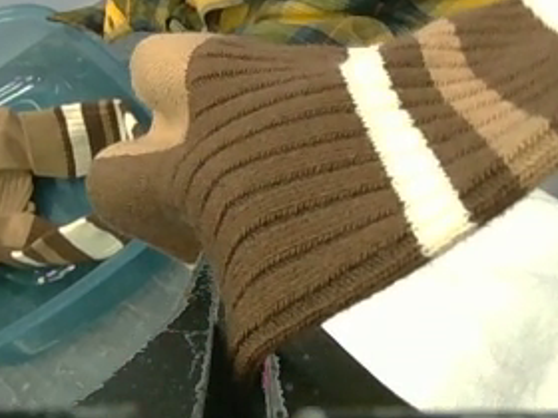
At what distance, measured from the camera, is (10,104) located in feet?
2.429

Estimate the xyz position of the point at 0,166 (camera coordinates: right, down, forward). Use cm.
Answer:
(-22.9, -3.5, 63.4)

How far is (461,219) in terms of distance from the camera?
0.093 m

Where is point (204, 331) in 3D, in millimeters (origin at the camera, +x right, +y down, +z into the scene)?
(-10, 16, 104)

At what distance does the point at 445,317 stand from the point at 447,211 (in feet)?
1.294

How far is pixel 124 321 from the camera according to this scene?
1.890 feet

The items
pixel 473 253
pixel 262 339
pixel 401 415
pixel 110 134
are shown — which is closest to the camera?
pixel 401 415

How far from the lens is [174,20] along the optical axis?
0.675 m

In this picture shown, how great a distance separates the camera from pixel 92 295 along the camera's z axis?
53.4 centimetres

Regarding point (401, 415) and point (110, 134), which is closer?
point (401, 415)

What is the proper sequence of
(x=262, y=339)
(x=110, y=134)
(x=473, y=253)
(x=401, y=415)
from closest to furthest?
(x=401, y=415)
(x=262, y=339)
(x=473, y=253)
(x=110, y=134)

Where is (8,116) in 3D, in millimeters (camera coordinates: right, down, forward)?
(-226, -78, 641)

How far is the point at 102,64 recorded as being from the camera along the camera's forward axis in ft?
2.160

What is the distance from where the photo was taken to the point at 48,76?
737 millimetres

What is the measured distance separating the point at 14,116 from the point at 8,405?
0.236 metres

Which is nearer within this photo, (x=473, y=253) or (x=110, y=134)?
(x=473, y=253)

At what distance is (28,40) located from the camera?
72.8 centimetres

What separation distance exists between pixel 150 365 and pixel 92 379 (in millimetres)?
486

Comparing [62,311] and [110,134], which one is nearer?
[62,311]

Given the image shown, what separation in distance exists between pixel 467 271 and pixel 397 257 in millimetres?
416

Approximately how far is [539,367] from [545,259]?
2.75 inches

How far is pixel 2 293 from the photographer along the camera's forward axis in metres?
0.599

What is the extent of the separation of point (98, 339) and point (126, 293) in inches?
1.51
